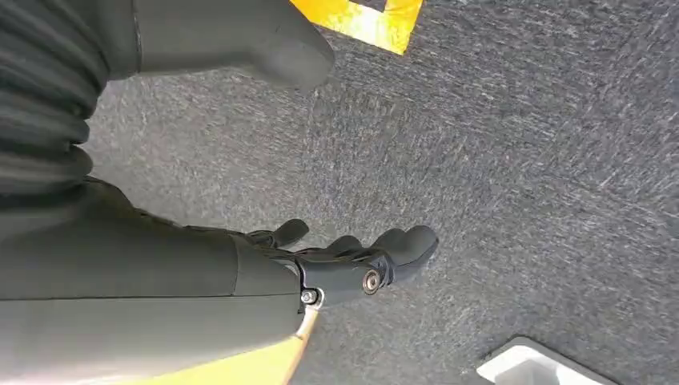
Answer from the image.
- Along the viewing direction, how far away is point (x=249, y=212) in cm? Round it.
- around 122cm
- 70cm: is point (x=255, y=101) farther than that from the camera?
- yes
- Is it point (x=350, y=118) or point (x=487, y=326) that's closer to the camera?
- point (x=350, y=118)
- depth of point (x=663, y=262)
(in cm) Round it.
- around 69cm
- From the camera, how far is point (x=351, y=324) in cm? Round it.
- around 138cm
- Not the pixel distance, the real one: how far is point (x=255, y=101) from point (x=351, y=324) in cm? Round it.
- around 94cm
